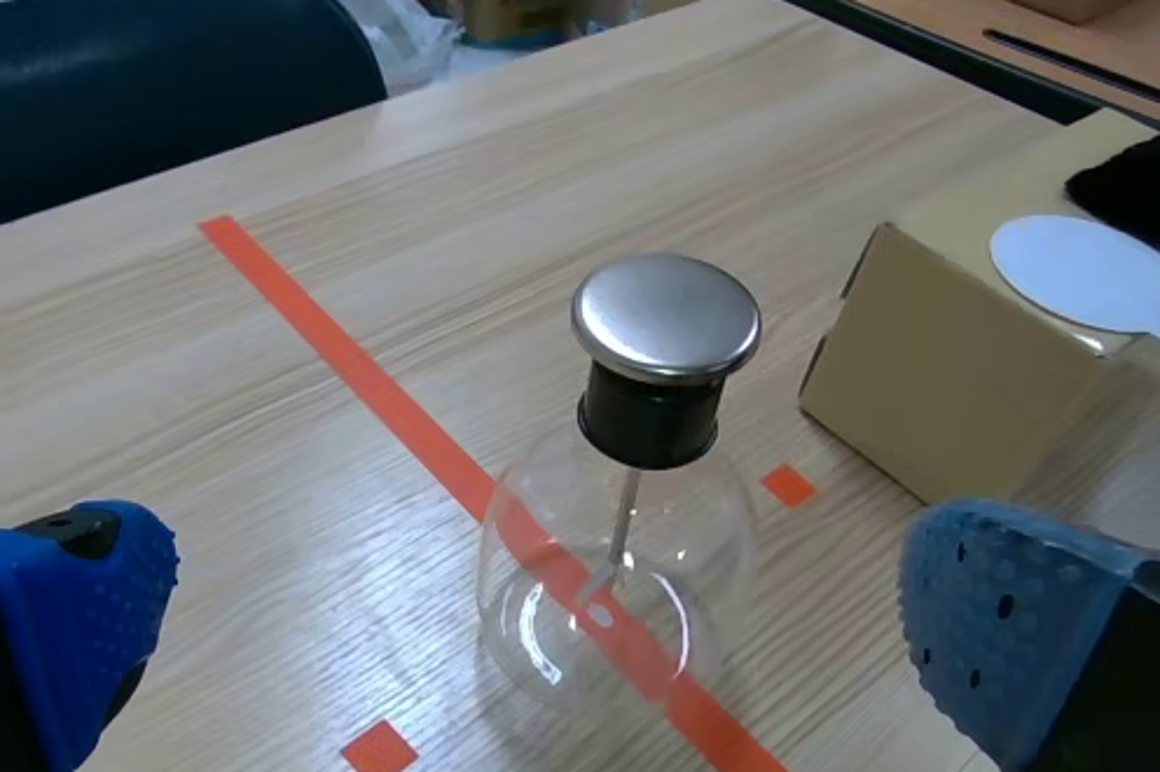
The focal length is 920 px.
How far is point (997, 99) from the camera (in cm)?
65.4
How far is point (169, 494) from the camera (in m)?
0.390
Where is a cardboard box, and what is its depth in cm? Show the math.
Position in the image: (943, 377)
Opposite edges: (938, 194), (1063, 443)
Size in the image = √((1063 - 938)² + (443 - 194)²) = 279 px
Actual size ≈ 11.0 cm
Distance from the camera = focal length × actual size / size in the image = 920 × 11.0 / 279 = 36.3 cm
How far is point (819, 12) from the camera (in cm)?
76.0
